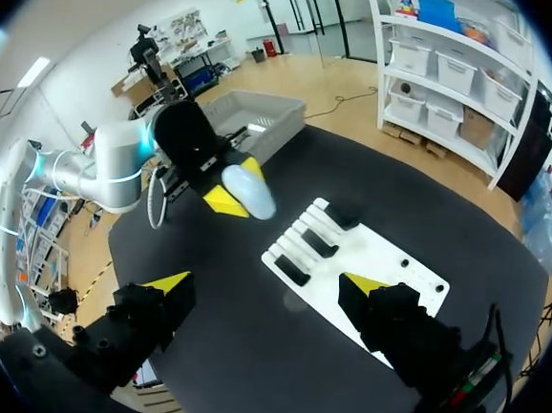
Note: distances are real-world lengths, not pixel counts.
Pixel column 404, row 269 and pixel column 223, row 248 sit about 32.5 centimeters from each other.
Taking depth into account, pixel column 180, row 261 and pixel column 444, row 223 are 53.5 centimeters apart.
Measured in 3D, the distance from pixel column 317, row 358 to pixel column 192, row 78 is 404.3 centimeters.
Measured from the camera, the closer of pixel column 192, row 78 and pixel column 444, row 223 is pixel column 444, row 223.
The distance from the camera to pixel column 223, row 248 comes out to 37.7 centimeters.
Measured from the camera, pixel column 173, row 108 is 18.8 centimeters away.
